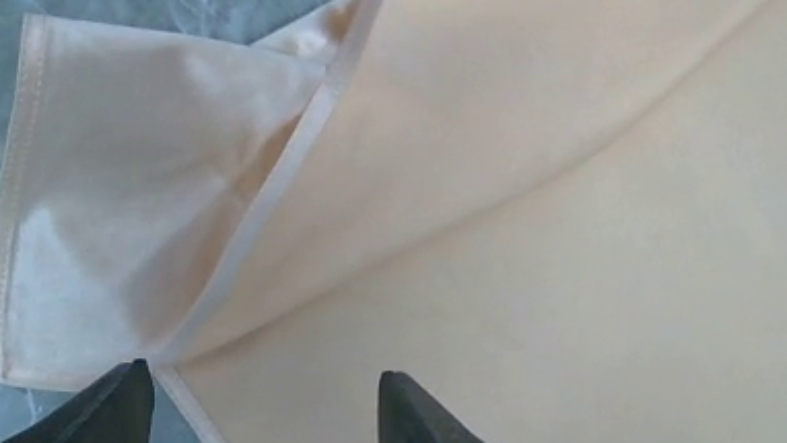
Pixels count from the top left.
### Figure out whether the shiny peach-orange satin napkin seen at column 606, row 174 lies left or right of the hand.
right

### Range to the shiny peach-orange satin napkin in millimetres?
329 mm

